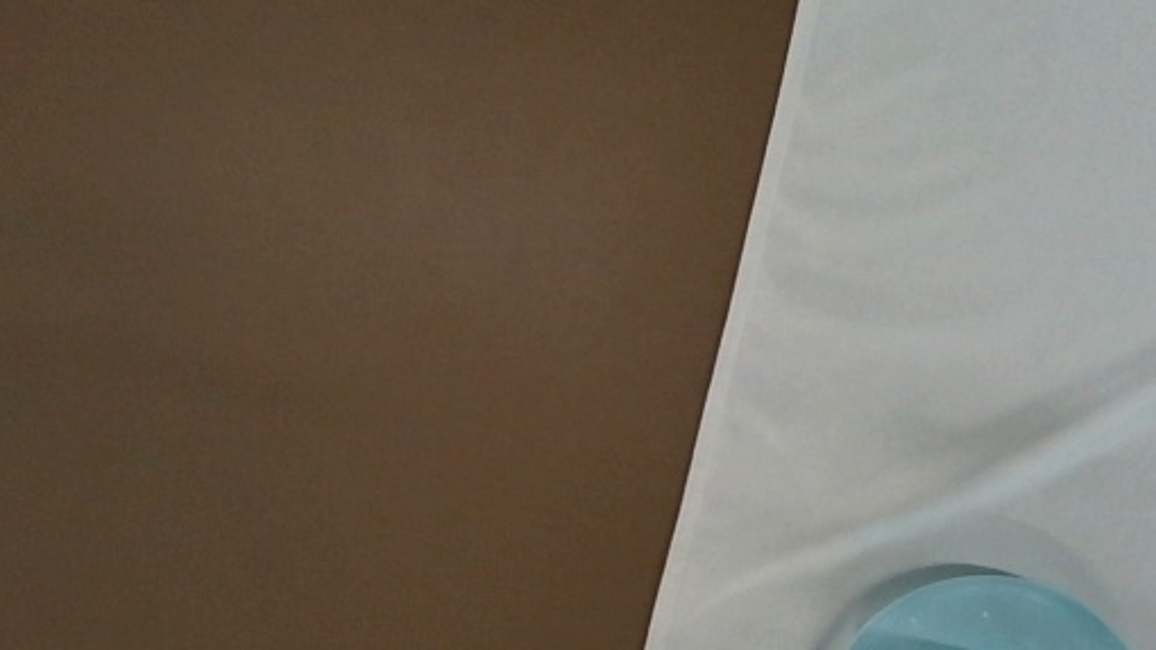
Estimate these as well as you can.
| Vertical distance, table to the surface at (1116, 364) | 0.0 cm. |
